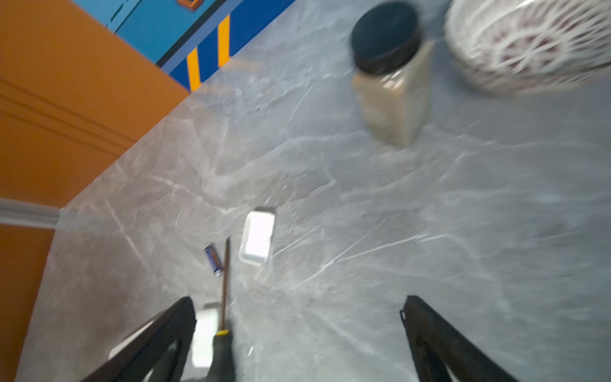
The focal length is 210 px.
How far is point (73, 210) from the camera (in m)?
0.607
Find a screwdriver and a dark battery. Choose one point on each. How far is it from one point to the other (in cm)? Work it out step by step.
Screwdriver: pixel (223, 364), depth ≈ 22.2 cm
Dark battery: pixel (211, 252), depth ≈ 28.4 cm
Difference in the image plane ≈ 9.8 cm
Depth difference = 28.4 − 22.2 = 6.2 cm
Straight-line distance = √(difference in the image plane² + depth difference²) = √(9.8² + 6.2²) = 11.6 cm
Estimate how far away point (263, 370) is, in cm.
21.2
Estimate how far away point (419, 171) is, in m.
0.194
